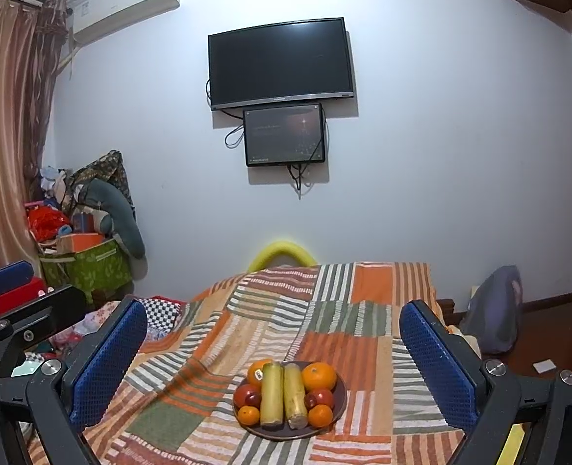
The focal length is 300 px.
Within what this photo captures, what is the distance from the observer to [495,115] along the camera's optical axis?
128.2 centimetres

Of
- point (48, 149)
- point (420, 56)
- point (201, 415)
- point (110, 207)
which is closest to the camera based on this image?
point (201, 415)

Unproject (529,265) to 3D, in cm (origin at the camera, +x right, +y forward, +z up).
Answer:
(152.0, 142.5, -22.1)

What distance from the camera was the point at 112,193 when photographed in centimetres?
155.9

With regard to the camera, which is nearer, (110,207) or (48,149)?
(110,207)

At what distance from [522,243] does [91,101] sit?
2.908 metres

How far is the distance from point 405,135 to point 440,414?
4.382 ft

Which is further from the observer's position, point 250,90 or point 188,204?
point 188,204

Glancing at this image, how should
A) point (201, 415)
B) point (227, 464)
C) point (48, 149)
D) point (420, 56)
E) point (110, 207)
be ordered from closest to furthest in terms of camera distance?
point (227, 464), point (201, 415), point (420, 56), point (110, 207), point (48, 149)

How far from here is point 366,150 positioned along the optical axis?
1.448 metres

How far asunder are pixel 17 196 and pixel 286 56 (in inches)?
69.54

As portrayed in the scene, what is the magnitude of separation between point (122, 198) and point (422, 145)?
170.1 centimetres

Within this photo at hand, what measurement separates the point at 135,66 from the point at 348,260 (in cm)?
173.8

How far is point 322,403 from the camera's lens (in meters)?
0.419

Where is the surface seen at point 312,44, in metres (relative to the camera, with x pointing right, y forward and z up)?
(0.142, 1.293, 0.930)

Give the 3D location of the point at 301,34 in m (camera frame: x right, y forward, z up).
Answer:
(0.088, 1.288, 0.990)

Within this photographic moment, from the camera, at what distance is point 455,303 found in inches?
61.10

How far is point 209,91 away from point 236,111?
200 millimetres

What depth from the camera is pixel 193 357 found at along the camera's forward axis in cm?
55.1

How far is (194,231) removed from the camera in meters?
1.685

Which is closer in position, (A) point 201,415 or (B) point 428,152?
(A) point 201,415

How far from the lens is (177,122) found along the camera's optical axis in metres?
1.559

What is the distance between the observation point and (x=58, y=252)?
1.328 m
